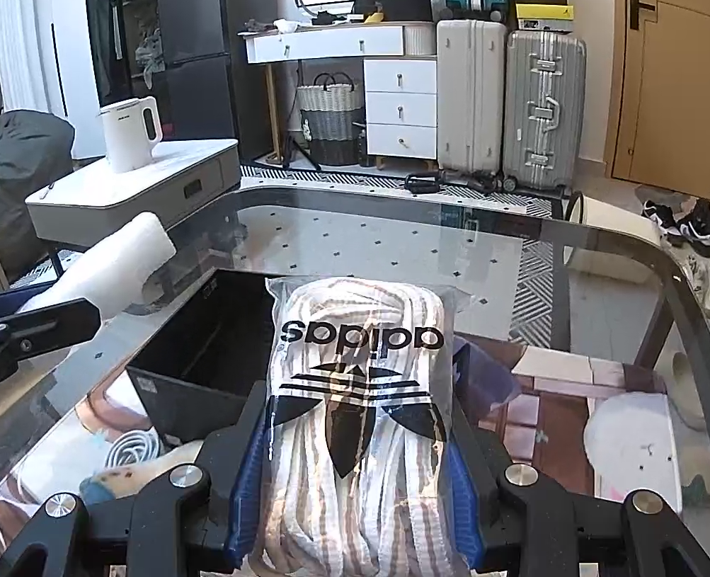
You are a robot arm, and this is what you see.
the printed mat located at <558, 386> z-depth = 29.9 cm
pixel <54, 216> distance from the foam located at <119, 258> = 124.4 cm
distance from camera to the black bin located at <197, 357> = 29.4 cm
